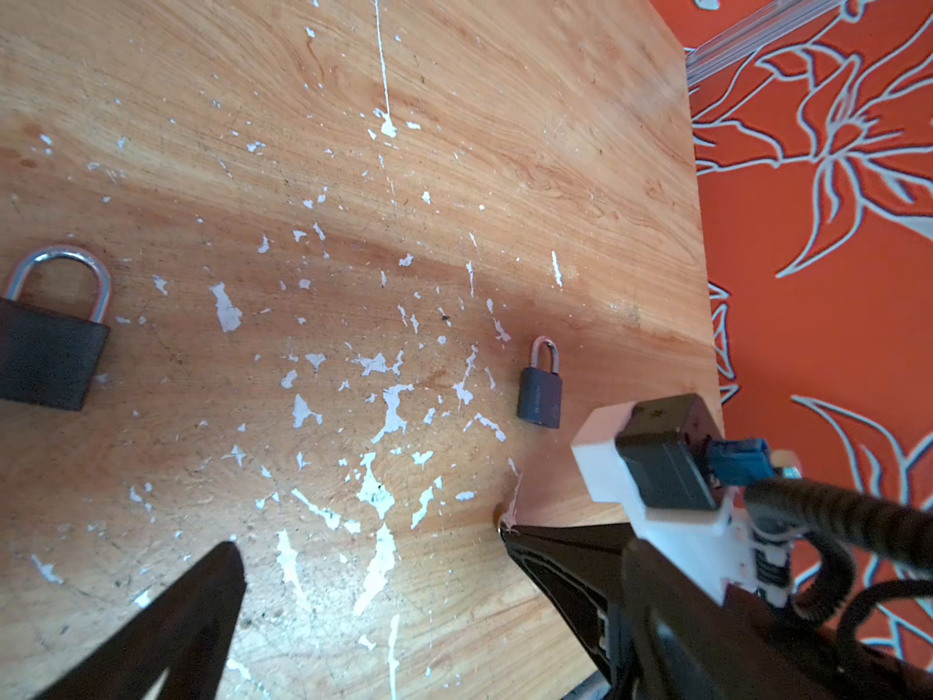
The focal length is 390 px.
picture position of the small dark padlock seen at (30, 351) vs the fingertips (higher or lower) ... higher
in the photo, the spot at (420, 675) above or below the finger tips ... below
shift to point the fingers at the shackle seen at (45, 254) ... left 12.8 cm and up 5.2 cm
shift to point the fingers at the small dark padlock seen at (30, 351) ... left 12.5 cm and up 2.8 cm
